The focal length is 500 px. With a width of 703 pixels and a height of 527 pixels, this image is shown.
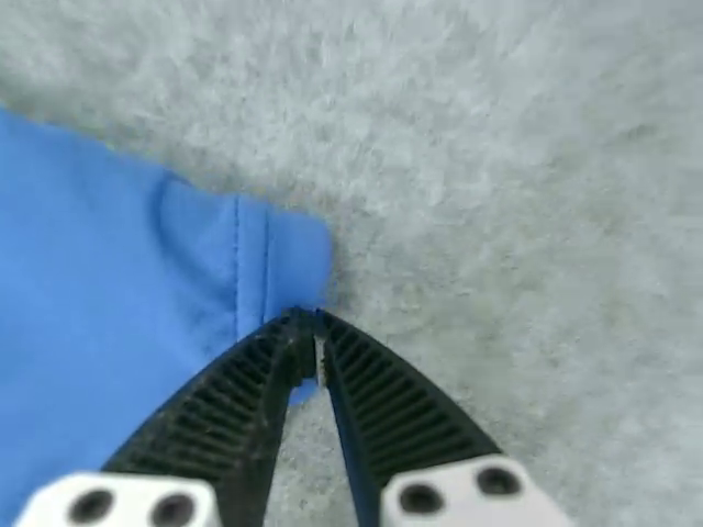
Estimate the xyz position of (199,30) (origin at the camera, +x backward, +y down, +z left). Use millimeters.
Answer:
(-126, -57, 37)

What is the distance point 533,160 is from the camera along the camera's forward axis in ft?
0.49

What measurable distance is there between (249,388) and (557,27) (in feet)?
0.42

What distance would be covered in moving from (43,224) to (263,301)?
0.06 meters

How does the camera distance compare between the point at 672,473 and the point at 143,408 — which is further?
the point at 672,473

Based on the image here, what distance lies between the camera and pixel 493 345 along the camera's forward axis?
164 millimetres

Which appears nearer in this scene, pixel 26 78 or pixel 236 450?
pixel 236 450

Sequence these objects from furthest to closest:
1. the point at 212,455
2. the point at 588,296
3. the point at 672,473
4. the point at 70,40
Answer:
1. the point at 672,473
2. the point at 588,296
3. the point at 70,40
4. the point at 212,455

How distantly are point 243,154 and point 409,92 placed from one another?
0.05 meters

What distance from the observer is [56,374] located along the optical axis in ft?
0.44

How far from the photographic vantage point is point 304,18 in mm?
129

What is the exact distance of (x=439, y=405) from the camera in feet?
0.31

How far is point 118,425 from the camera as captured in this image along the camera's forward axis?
0.14 meters

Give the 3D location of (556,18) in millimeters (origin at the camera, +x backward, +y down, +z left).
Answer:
(-140, -67, -59)

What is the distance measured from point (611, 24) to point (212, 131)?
0.382 feet

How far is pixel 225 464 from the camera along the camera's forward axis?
8.2 centimetres

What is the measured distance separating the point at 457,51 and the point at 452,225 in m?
0.05

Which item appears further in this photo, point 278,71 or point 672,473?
point 672,473

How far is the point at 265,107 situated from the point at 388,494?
100mm

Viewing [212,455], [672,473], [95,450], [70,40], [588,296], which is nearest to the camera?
[212,455]

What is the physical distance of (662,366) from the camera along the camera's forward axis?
0.18 meters

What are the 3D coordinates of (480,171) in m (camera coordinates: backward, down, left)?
(-0.148, -0.025, -0.040)

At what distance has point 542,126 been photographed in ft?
0.48
